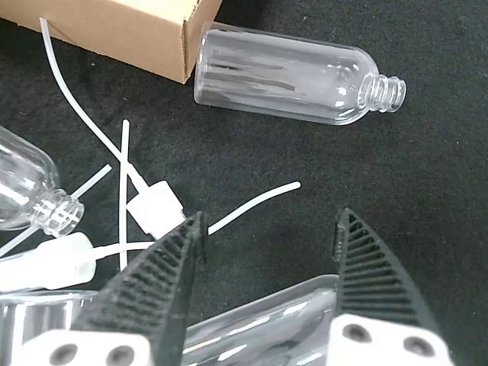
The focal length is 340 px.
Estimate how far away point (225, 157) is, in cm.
19.7
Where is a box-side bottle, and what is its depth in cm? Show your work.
Location: (281, 73)
Edge pixels: (196, 61), (405, 96)
Span in the image = sqrt((405 - 196)**2 + (96 - 61)**2) = 212 px
Actual span ~ 11.2 cm
Depth = focal length * actual span / span in the image = 340 * 11.2 / 212 = 18.0 cm
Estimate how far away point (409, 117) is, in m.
0.218
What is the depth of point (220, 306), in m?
0.176
